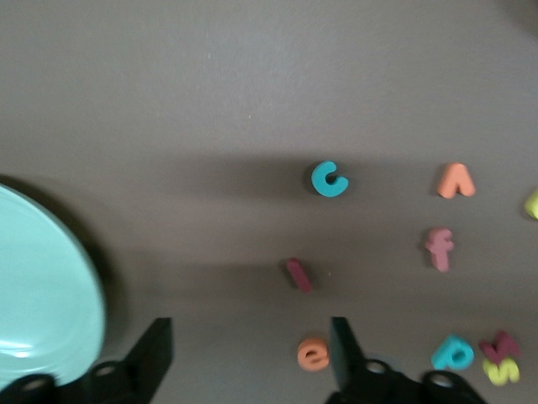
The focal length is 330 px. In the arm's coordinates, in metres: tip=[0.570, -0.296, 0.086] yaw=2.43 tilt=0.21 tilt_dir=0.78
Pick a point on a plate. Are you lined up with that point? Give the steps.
Plate: at (51, 294)
Where the gripper would land: (259, 252)
Gap right in the image ≈ -0.164 m
Gap up in the image ≈ -0.029 m
Image right, in the arm's axes = (cos(yaw), sin(yaw)) = (cos(2.43), sin(2.43)) = (-0.757, 0.653)
Image up, in the arm's axes = (-sin(yaw), cos(yaw)) = (-0.653, -0.757)
Move = gap right × image right + gap up × image up = -0.164 × (-0.757, 0.653) + (-0.029) × (-0.653, -0.757) = (0.143, -0.085) m
Goal = tip + move = (0.570, -0.296) + (0.143, -0.085) = (0.713, -0.381) m
Distance to move = √(0.143² + (-0.085)²) = 0.166 m
Lined up (within 0.02 m)? 0.166 ≥ 0.02, so no
